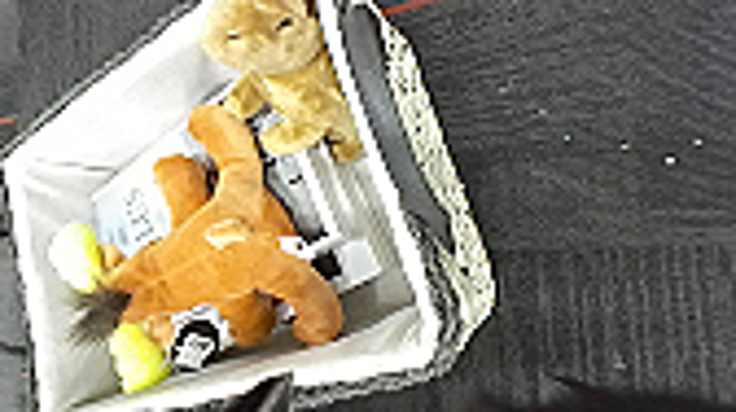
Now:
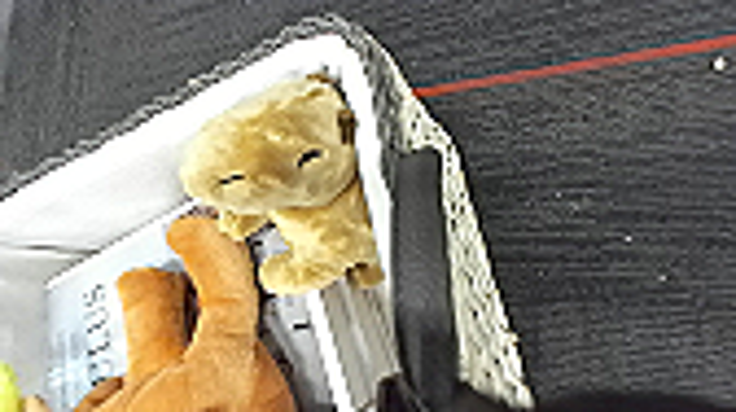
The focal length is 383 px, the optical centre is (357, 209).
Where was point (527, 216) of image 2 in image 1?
[468, 103]
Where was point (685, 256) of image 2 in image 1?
[583, 119]
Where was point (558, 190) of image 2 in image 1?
[491, 80]
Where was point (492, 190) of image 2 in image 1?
[442, 86]
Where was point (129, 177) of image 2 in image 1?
[154, 86]
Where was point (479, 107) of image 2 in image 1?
[429, 19]
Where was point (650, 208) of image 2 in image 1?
[559, 84]
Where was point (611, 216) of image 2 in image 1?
[530, 95]
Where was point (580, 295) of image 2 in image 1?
[508, 159]
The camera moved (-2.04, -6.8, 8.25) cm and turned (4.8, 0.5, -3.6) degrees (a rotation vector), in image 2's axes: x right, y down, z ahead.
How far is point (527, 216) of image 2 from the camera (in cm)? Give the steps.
Match in image 1: (468, 103)
Lens distortion: small
Corrected for the turn = (468, 103) rotated by (-4.8, -0.5, 3.6) degrees = (468, 144)
Shift in y = 144 - 216 = -72 px
Pixels from centre = 144 - 209 = -65 px
Depth = (focal length * move down - pixels from centre * move ahead) / shift = (383 * (-6.8) - (-65) * 8.25) / (-72) = (-2604.4 - (-536.25)) / (-72) = -2068.15 / (-72) = 28.7 cm
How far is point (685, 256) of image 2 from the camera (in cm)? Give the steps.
Match in image 1: (583, 119)
Lens distortion: small
Corrected for the turn = (583, 119) rotated by (-4.8, -0.5, 3.6) degrees = (579, 167)
Shift in x = 579 - 685 = -106 px
Pixels from centre = 579 - 357 = 222 px
Depth = (focal length * move right - pixels from centre * move ahead) / shift = (383 * (-2.04) - 222 * 8.25) / (-106) = (-781.32 - 1831.5) / (-106) = -2612.82 / (-106) = 24.6 cm
